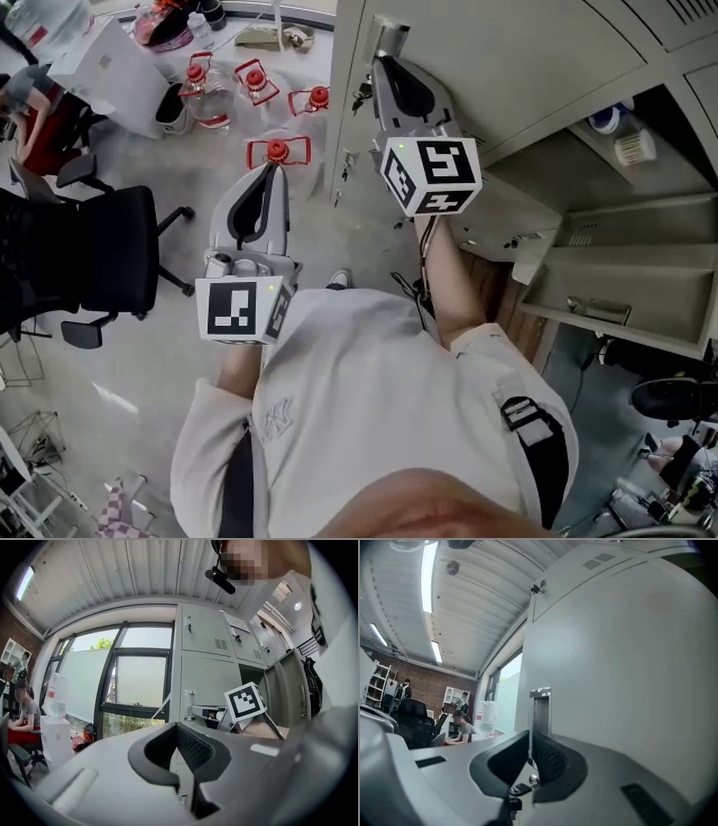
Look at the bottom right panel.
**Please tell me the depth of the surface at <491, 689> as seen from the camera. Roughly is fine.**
10 ft

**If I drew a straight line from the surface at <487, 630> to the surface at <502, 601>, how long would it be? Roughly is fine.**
3 ft

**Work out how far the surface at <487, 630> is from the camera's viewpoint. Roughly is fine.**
6 ft

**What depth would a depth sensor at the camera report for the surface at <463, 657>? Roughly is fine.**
9 ft

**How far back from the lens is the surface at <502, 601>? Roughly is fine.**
4 ft

